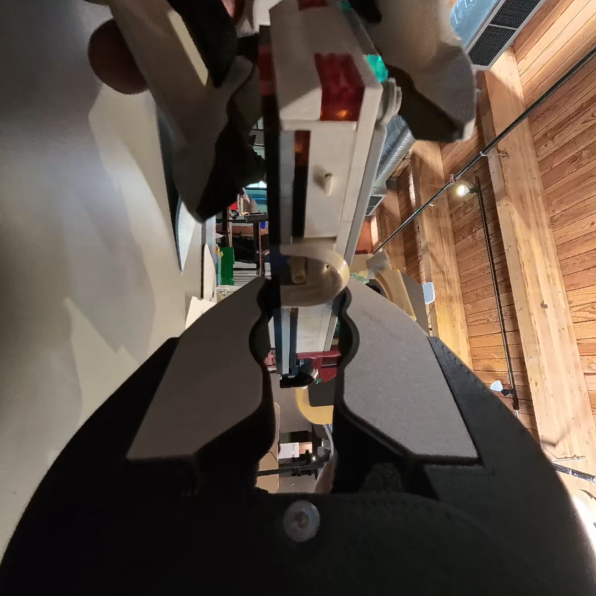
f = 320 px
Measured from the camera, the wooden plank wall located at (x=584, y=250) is 235.1 cm away.
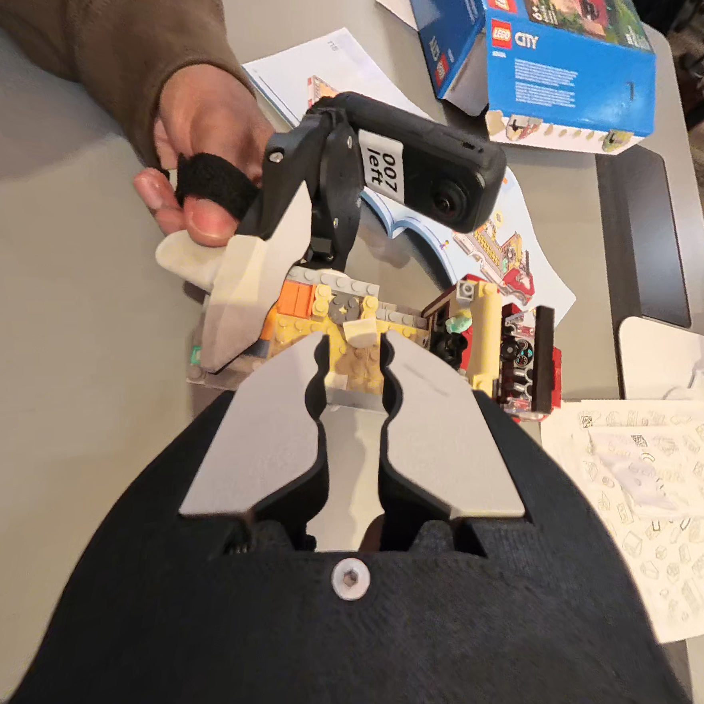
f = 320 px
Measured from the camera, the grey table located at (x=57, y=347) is 19.8 cm away.
